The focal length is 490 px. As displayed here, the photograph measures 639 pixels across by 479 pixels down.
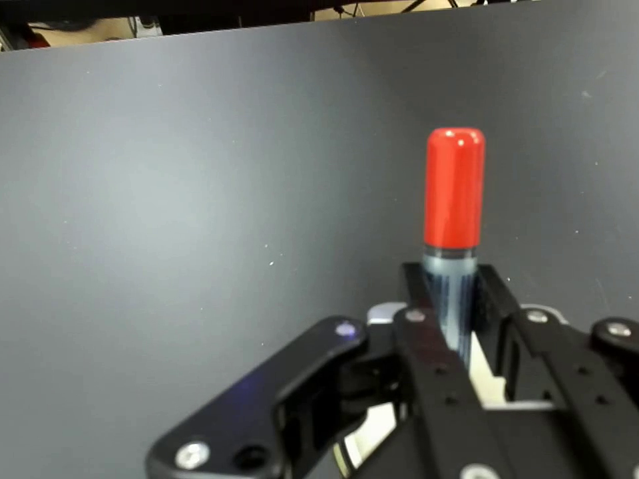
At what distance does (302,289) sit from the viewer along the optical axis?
0.31 metres

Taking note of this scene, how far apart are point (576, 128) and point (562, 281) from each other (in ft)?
0.47

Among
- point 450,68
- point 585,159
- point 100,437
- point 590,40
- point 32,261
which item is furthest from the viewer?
point 590,40

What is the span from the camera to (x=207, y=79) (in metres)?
0.38

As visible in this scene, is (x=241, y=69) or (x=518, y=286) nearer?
(x=518, y=286)

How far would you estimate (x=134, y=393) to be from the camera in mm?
277

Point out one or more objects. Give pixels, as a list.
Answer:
- mug (373, 428)

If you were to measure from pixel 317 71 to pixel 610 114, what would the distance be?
9.77 inches

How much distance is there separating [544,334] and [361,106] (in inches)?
11.56

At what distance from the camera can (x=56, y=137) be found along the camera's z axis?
34.9cm

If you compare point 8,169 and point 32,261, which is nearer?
point 32,261

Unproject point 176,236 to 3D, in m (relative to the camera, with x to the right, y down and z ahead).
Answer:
(-0.091, -0.002, 0.321)

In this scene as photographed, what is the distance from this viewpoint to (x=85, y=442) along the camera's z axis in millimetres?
265

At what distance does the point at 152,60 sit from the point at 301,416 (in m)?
0.35

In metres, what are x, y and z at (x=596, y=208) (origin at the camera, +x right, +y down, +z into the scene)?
(0.207, -0.023, 0.349)

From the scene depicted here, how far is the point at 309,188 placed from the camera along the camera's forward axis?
1.123ft

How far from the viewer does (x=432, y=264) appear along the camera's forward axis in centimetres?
15.7

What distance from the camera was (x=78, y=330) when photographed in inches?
11.46
